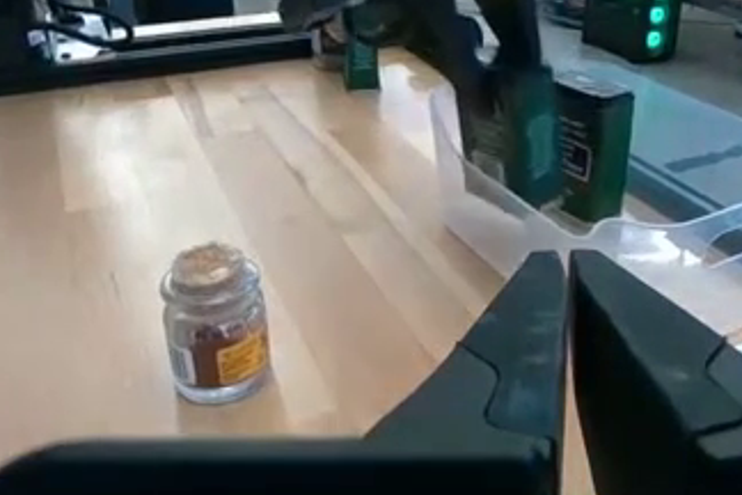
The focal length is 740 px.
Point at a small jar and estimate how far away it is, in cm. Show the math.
Pixel: (214, 280)
Edge pixels: (206, 246), (225, 401)
Span in the image = √((225 - 206)² + (401 - 246)²) = 156 px
Real span ≈ 6.6 cm
Depth = focal length · real span / span in the image = 740 · 6.6 / 156 = 31.3 cm
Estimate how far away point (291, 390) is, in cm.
32.2
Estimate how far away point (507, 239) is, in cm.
40.2
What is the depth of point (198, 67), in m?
0.723
